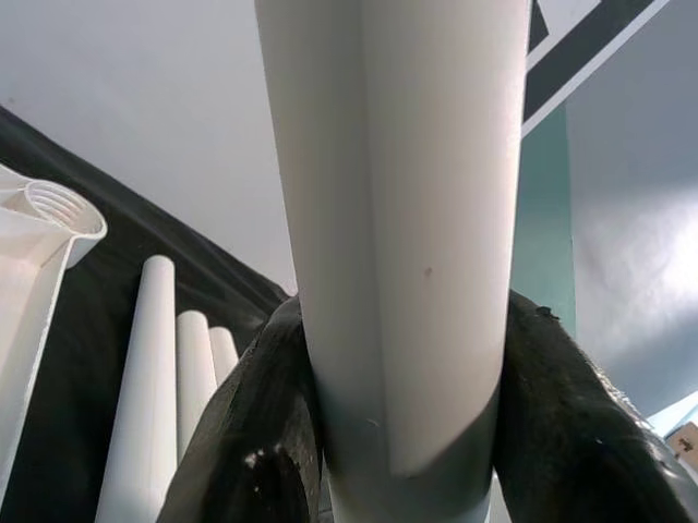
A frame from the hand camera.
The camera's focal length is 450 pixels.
Q1. If I'm looking through this camera, how far away is the point at (301, 64), in cm? Digits only.
A1. 5.5

Q2. i need the depth for the point at (370, 496)
(Unit: cm) Digits only.
A2. 7.1

Q3. Quick check: how far is the point at (326, 333) from the point at (301, 64), in cm? Digits only.
A3. 3.6

Q4. How far does the point at (532, 411) lie from the point of view of this shot, in cm? Digits only.
A4. 6.1

